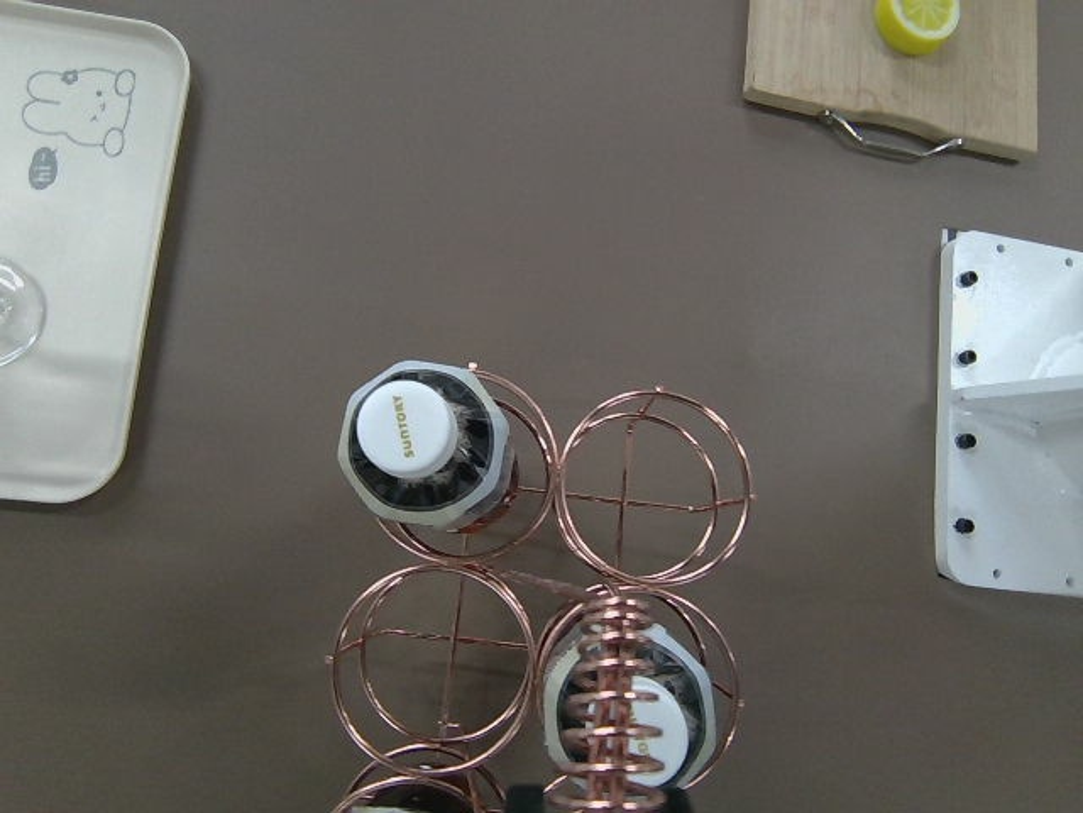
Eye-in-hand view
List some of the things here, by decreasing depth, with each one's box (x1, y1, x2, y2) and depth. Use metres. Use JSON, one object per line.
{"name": "wooden cutting board", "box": [745, 0, 1037, 159], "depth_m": 0.586}
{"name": "white plastic tray", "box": [936, 232, 1083, 596], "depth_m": 0.563}
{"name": "white plastic tray", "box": [0, 0, 190, 503], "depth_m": 0.496}
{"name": "clear glass", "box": [0, 257, 46, 366], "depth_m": 0.471}

